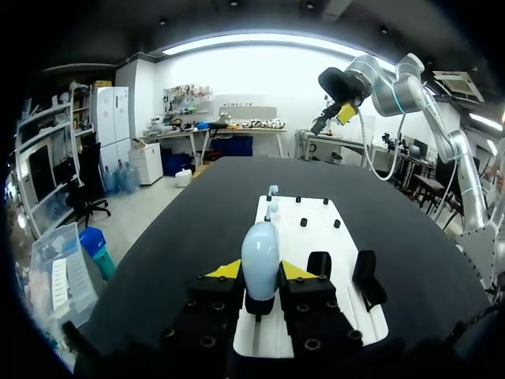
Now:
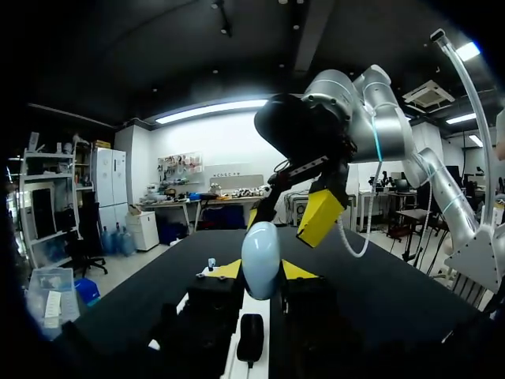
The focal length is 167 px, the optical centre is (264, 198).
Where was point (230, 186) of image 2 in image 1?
[240, 116]
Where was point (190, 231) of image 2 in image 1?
[196, 161]
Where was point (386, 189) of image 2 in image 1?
[397, 150]
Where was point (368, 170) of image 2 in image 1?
[385, 125]
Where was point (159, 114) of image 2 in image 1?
[166, 46]
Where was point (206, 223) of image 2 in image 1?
[213, 153]
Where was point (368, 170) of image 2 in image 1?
[384, 126]
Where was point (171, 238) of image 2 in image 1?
[176, 168]
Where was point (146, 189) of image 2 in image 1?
[150, 121]
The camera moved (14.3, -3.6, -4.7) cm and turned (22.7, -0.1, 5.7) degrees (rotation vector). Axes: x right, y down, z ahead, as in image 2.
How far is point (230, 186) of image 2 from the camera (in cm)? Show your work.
Match in image 1: (240, 116)
Lens distortion: too large to triangulate
Estimated depth ≈ 314.8 cm
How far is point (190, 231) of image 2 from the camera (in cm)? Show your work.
Match in image 1: (196, 161)
Lens distortion: too large to triangulate
Estimated depth ≈ 262.6 cm
